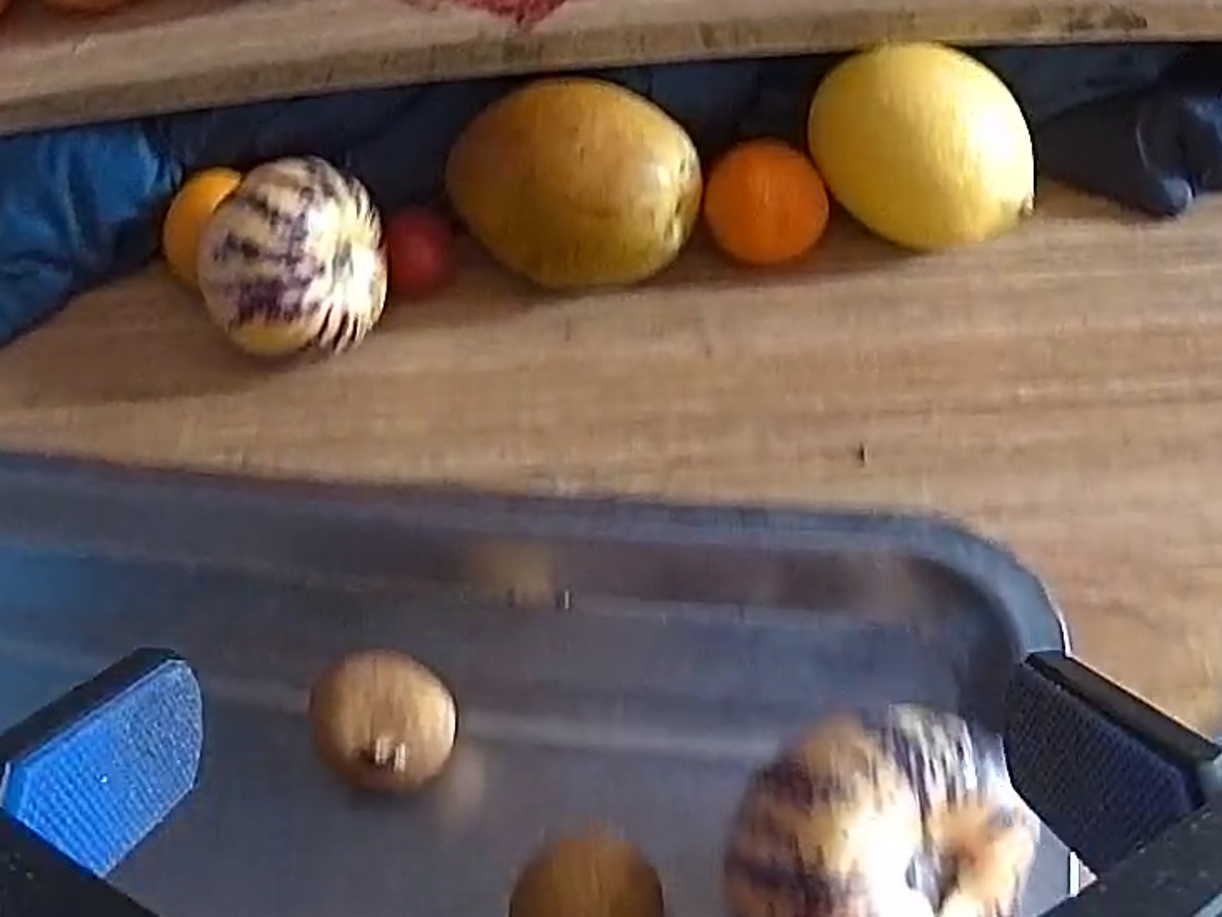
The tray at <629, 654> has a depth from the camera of 0.262 m.
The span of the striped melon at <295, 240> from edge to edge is 0.049 m.
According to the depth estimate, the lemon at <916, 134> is 0.313 m from the camera.
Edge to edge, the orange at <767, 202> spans 0.033 m.
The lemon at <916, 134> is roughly 0.060 m across.
